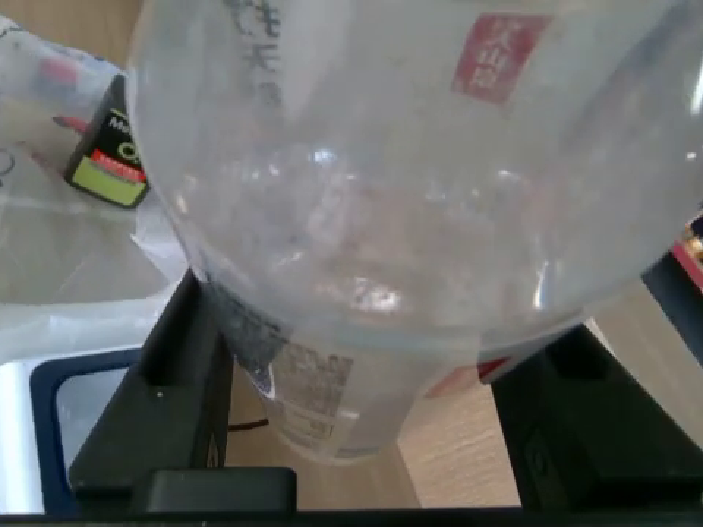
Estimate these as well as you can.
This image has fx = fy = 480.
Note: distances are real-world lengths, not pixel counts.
The vector from point 22,170 to point 131,237 has a length of 9.6 cm.
The vector from point 147,226 to point 2,261 has a length of 12.2 cm.
The vector from point 50,202 to point 18,63 has a length of 10.4 cm.
Along the depth axis, point 113,223 lies beyond point 18,63 by 6.3 cm.
